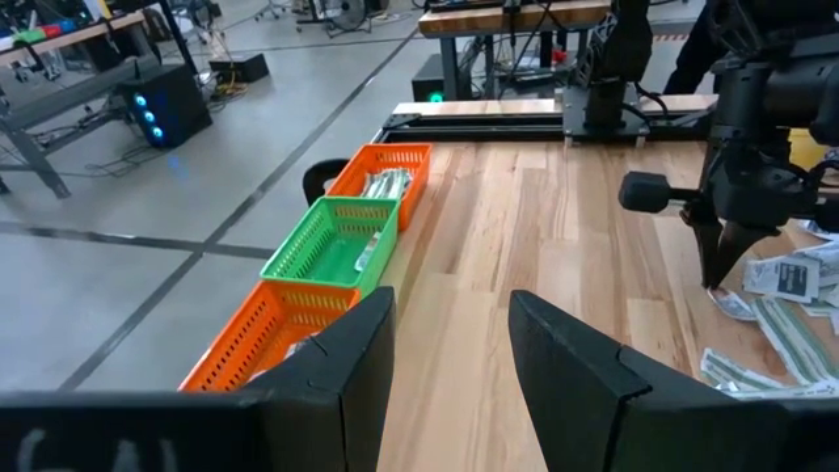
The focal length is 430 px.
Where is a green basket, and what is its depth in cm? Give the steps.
Pixel: (312, 260)
Opposite edges: (292, 232), (393, 250)
Span in pixels = √((393 - 292)² + (250 - 232)²) = 103 px
True span ≈ 12.0 cm
Depth = focal length × true span / span in pixels = 430 × 12.0 / 103 = 50.1 cm
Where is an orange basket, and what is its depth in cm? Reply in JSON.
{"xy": [286, 310], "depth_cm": 44.8}
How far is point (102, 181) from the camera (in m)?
2.877
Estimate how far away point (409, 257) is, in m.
0.521
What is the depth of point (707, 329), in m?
0.384
